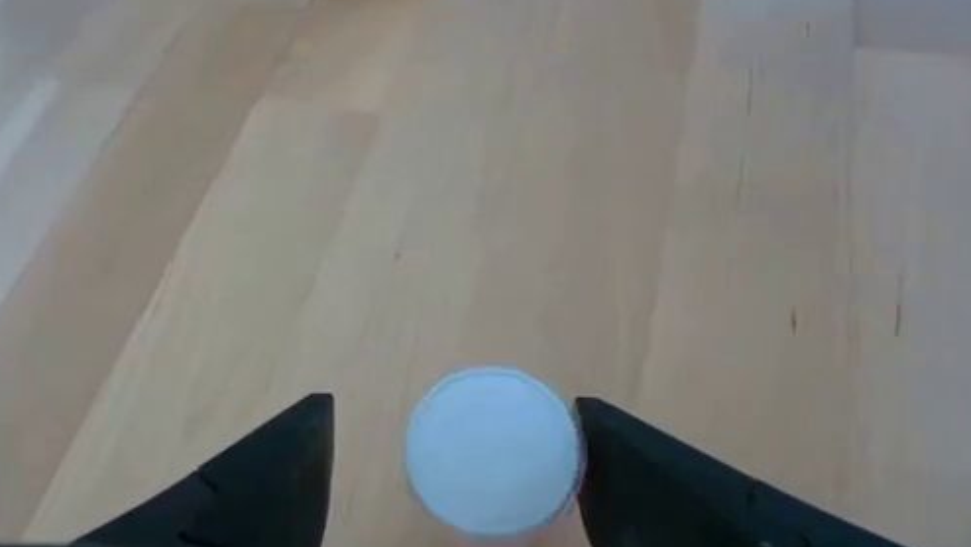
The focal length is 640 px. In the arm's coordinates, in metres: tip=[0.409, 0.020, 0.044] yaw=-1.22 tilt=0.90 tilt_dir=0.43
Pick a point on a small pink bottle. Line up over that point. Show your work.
Small pink bottle: at (494, 459)
Where the gripper would land: (455, 430)
Error right in the image ≈ 0.005 m
Error up in the image ≈ -0.009 m
Image right, in the arm's axes = (cos(yaw), sin(yaw)) = (cos(-1.22), sin(-1.22)) = (0.344, -0.939)
Image up, in the arm's axes = (-sin(yaw), cos(yaw)) = (0.939, 0.344)
Move = error right * image right + error up * image up = 0.005 * (0.344, -0.939) + (-0.009) * (0.939, 0.344) = (-0.007, -0.008) m
New position = tip + move = (0.409, 0.020) + (-0.007, -0.008) = (0.402, 0.012) m
Length of the move = sqrt((-0.007)^2 + (-0.008)^2) = 0.011 m
Lined up already (within 0.02 m)? 0.011 < 0.02, so yes
